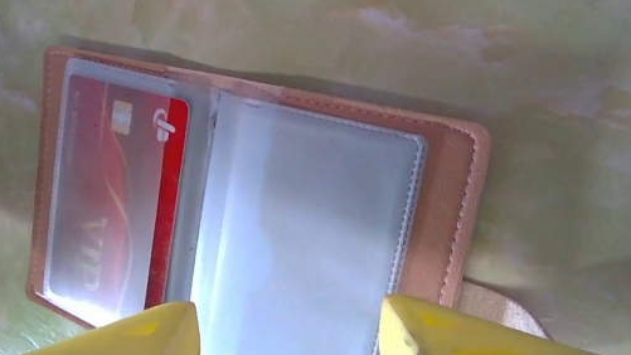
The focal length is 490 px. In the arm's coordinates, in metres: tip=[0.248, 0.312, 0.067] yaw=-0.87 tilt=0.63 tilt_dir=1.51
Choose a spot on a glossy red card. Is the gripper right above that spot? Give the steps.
Glossy red card: at (119, 191)
Spot straight below the gripper: (373, 253)
Offset right in the picture ≈ -0.095 m
Offset up in the picture ≈ 0.015 m
Picture right, in the arm's axes = (cos(yaw), sin(yaw)) = (cos(-0.87), sin(-0.87)) = (0.645, -0.764)
Picture up, in the arm's axes = (-sin(yaw), cos(yaw)) = (0.764, 0.645)
Move = offset right · picture right + offset up · picture up = -0.095 · (0.645, -0.764) + 0.015 · (0.764, 0.645) = (-0.050, 0.082) m
Target = tip + move = (0.248, 0.312) + (-0.050, 0.082) = (0.198, 0.394) m
Distance to move = √((-0.050)² + 0.082²) = 0.096 m
Lined up (within 0.02 m)? 0.096 ≥ 0.02, so no
